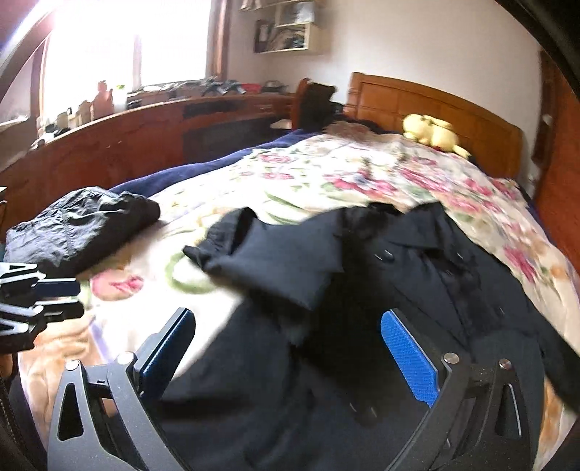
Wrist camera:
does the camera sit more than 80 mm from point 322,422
yep
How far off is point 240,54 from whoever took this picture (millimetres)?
roughly 1277 mm
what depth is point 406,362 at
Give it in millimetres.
roughly 80 mm
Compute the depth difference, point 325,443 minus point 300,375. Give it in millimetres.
roughly -54 mm
